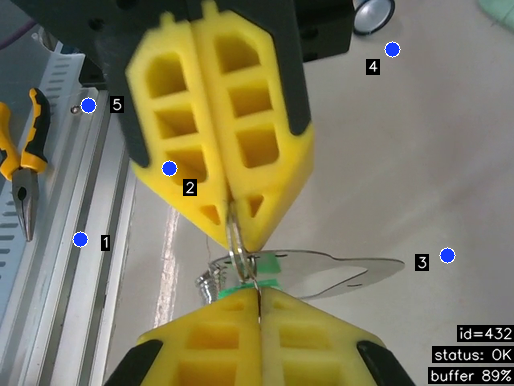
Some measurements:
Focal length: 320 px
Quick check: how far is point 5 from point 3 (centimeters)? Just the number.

35.3

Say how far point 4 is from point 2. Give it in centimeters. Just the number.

31.8

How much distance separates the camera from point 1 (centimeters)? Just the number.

26.3

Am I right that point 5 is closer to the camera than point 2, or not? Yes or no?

no

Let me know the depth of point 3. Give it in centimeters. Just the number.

23.4

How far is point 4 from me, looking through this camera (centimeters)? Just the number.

32.0

